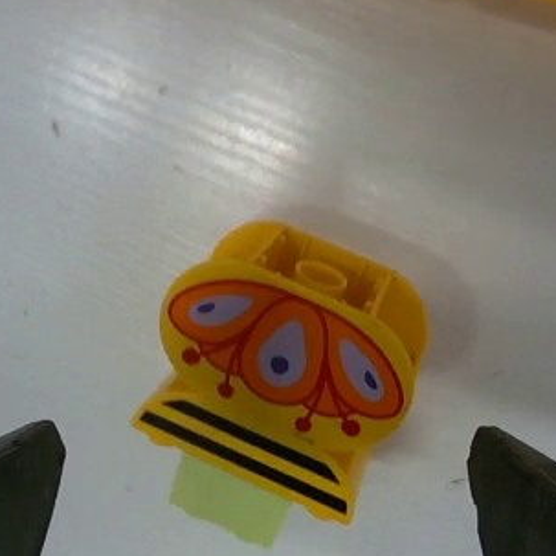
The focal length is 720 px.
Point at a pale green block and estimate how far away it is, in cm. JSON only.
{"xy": [213, 496], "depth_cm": 19.7}
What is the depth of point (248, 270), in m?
0.161
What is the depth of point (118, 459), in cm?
23.9
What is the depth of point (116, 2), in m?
0.174
